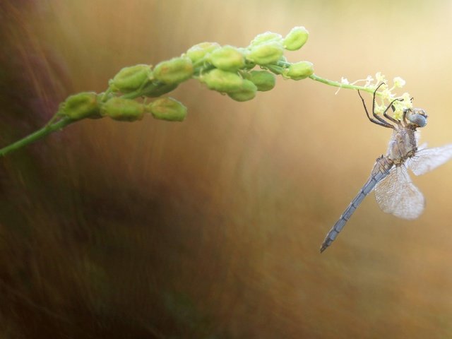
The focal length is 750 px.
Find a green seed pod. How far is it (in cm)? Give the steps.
Pixel: (123, 109)
Edges: (100, 107), (143, 111)
Span in pixels = √((143 − 100)² + (111 − 107)²) = 43 px
Physical span ≈ 1.1 cm
Distance from the camera = focal length × physical span / span in pixels = 750 × 1.1 / 43 = 19.2 cm
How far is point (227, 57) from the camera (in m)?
0.184
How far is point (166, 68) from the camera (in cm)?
18.1
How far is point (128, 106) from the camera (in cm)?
18.3
